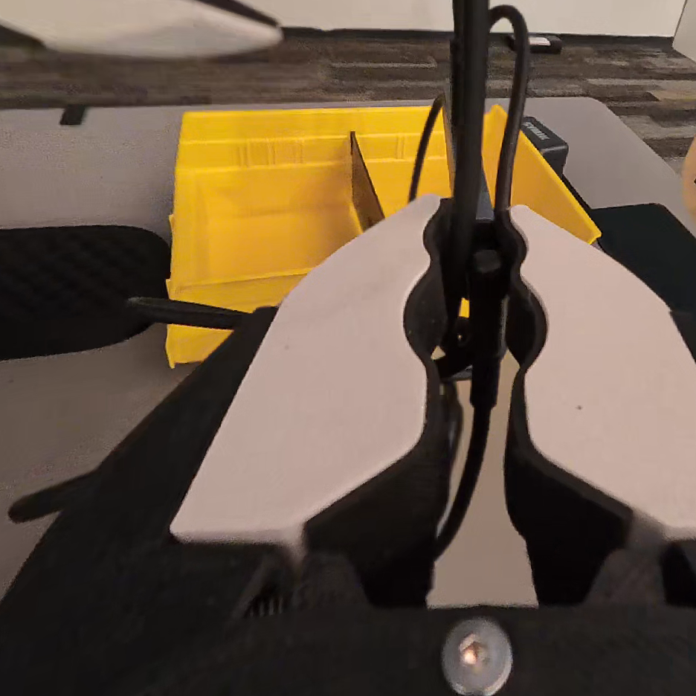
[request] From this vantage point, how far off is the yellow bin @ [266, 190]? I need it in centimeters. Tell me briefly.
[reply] The yellow bin @ [266, 190] lies at roughly 55.8 cm from the camera.
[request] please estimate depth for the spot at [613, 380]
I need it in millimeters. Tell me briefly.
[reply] The range from the camera to the spot at [613, 380] is 78 mm.
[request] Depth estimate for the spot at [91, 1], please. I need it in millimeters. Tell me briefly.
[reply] From the viewpoint of this photo, the spot at [91, 1] is 149 mm away.
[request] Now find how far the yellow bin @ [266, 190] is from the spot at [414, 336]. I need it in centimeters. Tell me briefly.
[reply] The straight-line distance between the spot at [414, 336] and the yellow bin @ [266, 190] is 49.2 cm.
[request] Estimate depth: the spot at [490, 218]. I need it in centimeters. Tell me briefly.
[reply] From the viewpoint of this photo, the spot at [490, 218] is 11.8 cm away.
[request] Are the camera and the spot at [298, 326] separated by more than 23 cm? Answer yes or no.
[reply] No
